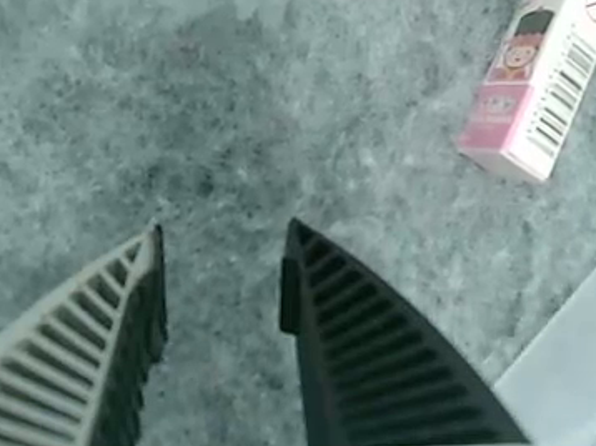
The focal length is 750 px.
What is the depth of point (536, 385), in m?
0.209
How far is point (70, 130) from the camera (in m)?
0.154
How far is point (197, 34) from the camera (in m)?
0.166
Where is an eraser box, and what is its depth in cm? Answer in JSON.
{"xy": [546, 52], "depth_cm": 19.6}
